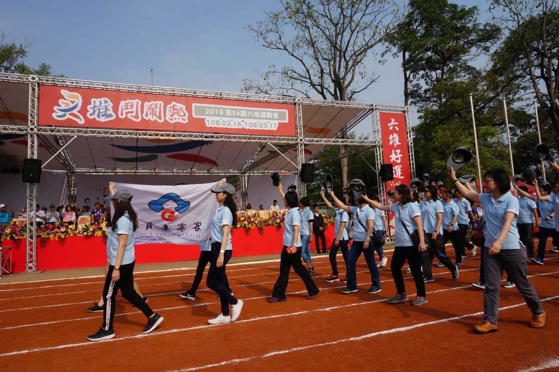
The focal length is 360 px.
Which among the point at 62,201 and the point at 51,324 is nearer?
the point at 51,324

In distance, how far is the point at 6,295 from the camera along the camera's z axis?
7723mm

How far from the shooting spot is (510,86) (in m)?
24.4

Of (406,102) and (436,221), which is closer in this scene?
(436,221)

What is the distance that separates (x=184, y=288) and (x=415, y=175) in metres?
13.4

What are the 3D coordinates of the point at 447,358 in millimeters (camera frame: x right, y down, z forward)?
(1584, 1628, 3436)

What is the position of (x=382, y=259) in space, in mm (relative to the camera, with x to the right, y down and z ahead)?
(2676, 1924, 9500)

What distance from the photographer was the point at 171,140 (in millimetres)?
16688

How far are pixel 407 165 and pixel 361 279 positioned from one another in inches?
377

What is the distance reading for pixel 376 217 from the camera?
8.66 metres

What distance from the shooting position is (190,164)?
1992 cm

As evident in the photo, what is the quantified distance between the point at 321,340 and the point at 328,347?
220mm

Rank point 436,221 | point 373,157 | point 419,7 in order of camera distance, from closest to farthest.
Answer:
point 436,221, point 419,7, point 373,157

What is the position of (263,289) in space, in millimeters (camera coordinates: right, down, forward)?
(-314, 2062, 7289)

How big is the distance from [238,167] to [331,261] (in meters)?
14.3

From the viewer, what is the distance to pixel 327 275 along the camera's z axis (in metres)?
8.70

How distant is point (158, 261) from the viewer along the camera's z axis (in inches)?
491

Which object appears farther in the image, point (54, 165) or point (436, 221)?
point (54, 165)

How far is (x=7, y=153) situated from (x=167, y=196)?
1346 centimetres

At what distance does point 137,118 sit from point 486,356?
12.0 m

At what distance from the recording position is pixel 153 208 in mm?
7211

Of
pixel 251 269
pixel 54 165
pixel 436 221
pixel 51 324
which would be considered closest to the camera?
pixel 51 324

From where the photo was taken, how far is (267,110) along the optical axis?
1413 cm
